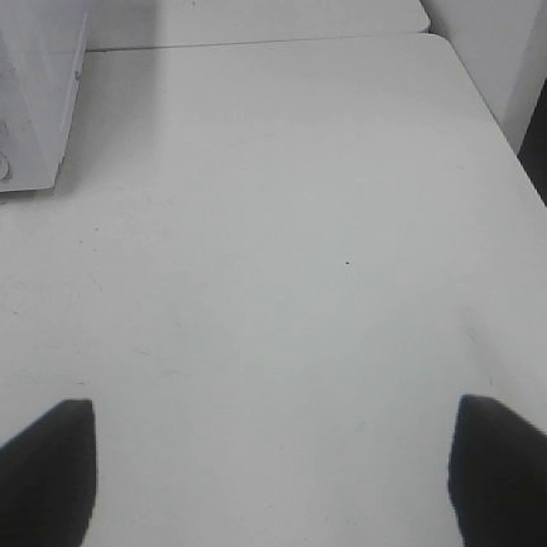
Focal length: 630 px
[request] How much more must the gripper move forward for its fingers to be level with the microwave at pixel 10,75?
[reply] The microwave at pixel 10,75 is 36.0 cm ahead.
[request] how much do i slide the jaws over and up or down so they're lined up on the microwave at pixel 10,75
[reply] That's 17.3 cm left and 4.7 cm up.
